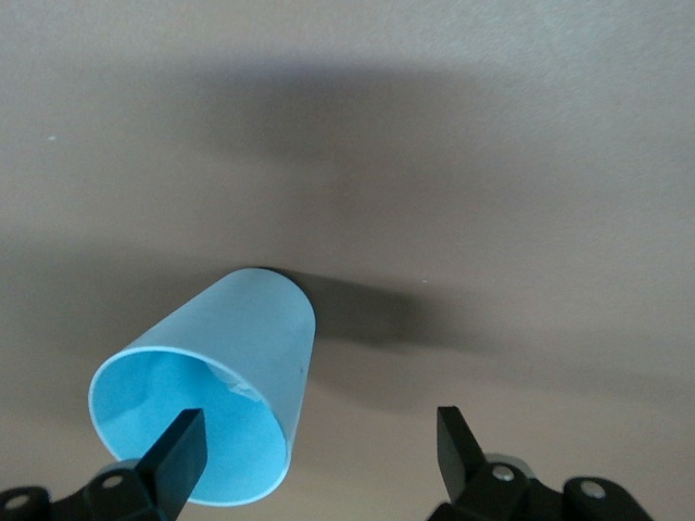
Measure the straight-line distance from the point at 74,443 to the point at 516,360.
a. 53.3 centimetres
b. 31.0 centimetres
b

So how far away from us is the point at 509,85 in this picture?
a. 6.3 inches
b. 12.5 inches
a

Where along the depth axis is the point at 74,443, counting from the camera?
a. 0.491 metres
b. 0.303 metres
b

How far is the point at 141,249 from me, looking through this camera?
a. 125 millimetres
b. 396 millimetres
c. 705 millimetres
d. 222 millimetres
d

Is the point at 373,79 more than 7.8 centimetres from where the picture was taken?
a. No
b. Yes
b

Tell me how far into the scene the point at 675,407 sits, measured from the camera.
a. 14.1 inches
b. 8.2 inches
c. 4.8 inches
b

